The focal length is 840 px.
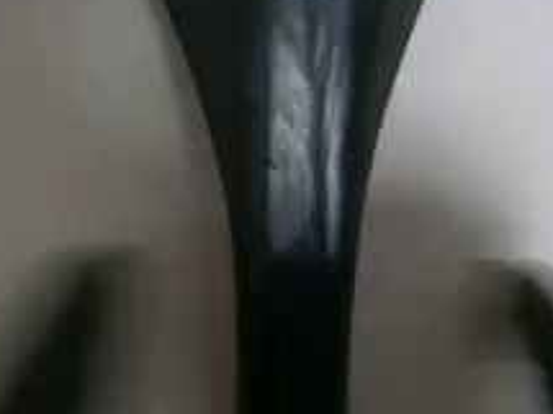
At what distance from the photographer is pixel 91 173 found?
12.5 centimetres

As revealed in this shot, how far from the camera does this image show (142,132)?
12.6 cm

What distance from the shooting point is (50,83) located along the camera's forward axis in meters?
0.12

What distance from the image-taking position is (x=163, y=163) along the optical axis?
126 mm

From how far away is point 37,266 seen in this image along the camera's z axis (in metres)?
0.12

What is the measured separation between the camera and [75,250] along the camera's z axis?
0.12 meters

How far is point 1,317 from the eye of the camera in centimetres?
12.3

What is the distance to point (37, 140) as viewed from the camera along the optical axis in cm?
12.3
